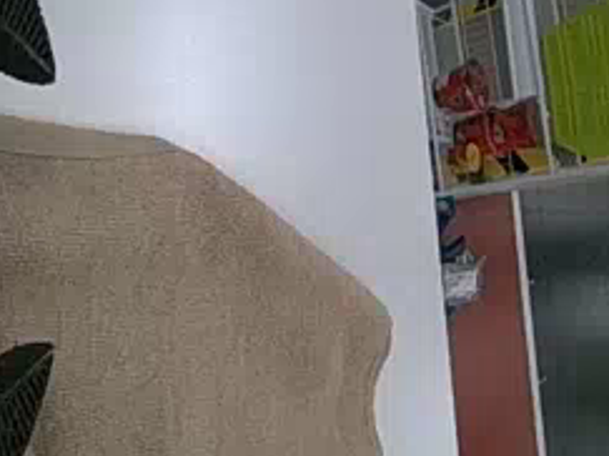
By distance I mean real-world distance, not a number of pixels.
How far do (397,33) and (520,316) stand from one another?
258.4 centimetres

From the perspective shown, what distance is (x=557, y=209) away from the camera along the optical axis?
136.41 inches

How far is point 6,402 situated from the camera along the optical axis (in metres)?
0.145

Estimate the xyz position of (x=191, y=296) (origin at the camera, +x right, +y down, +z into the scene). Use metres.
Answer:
(-0.060, 0.036, 0.286)

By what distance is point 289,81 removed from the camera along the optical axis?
0.364 meters

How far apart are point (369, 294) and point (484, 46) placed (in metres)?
1.917

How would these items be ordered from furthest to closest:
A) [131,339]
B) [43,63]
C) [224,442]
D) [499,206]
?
[499,206], [224,442], [131,339], [43,63]

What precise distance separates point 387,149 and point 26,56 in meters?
0.330

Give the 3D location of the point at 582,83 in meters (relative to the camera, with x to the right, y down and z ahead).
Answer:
(0.631, -0.329, 1.267)

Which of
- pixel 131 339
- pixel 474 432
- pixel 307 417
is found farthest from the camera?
pixel 474 432

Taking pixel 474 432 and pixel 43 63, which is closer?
pixel 43 63

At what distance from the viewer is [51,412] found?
0.735ft

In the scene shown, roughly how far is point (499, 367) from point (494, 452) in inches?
14.70

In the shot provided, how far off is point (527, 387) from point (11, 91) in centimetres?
293.8

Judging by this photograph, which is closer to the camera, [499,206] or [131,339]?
[131,339]

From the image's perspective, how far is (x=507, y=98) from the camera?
160.8 cm

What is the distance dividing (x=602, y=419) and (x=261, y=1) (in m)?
4.134

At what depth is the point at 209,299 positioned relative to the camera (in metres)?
0.294

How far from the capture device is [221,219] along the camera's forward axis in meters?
0.303

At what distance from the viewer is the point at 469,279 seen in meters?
2.070

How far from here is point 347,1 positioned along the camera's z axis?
426mm

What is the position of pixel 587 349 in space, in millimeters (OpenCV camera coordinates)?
(1801, 775, 3607)
